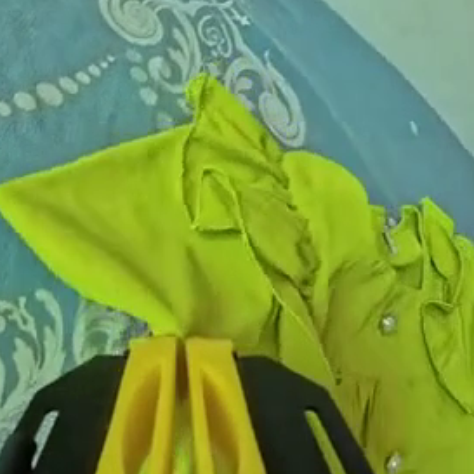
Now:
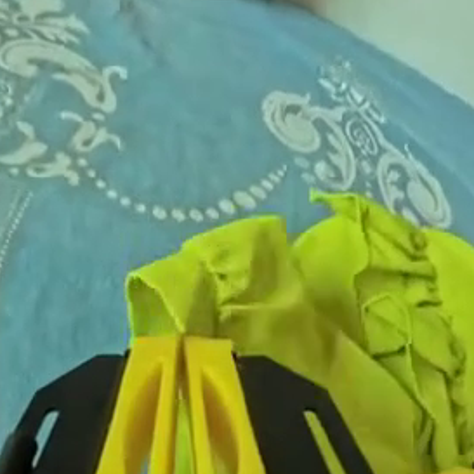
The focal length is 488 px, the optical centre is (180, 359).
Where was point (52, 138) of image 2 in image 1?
out of view
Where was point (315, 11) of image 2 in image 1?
out of view
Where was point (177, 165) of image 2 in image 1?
out of view
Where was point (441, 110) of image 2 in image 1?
[317, 23]
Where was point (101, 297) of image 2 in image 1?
out of view
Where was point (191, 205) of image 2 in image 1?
out of view
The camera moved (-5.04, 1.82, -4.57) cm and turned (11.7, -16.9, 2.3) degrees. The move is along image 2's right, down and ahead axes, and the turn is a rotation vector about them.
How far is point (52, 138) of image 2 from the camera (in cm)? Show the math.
Same point in image 1: out of view, so can't triangulate
Depth ≈ 33.1 cm
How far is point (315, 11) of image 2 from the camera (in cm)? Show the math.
Same point in image 1: out of view, so can't triangulate
Depth ≈ 59.0 cm
